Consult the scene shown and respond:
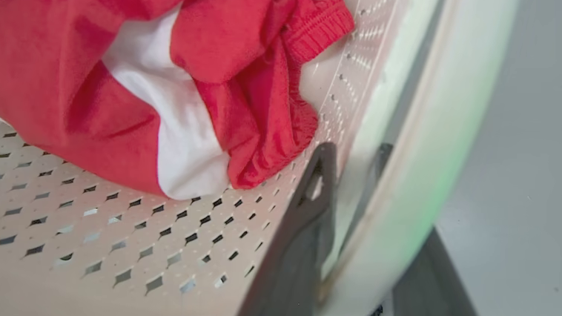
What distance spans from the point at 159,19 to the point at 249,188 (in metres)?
0.10

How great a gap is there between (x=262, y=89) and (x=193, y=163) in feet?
0.17

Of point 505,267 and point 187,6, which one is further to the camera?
point 505,267

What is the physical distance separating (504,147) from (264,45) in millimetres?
256

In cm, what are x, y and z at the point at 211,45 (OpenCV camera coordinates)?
(-3.3, -5.3, 17.6)

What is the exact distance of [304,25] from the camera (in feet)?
0.60

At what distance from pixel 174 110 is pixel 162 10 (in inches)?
1.79

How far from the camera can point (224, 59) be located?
17.6cm

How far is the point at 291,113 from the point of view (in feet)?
0.64

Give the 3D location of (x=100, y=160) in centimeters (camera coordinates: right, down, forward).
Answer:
(-8.9, 0.1, 19.9)

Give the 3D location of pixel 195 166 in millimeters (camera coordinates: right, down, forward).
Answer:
(-43, 4, 197)

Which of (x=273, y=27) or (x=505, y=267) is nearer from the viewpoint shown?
(x=273, y=27)

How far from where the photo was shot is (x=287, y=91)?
7.69 inches

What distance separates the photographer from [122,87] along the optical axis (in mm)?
184

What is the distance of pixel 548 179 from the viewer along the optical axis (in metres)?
0.31

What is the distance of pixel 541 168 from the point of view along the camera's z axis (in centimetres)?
30.7

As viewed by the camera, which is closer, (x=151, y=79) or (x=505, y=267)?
(x=151, y=79)

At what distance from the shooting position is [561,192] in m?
0.31

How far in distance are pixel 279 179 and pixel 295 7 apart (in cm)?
9.3

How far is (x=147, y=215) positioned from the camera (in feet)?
0.66

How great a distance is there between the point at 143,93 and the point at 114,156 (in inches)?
1.48
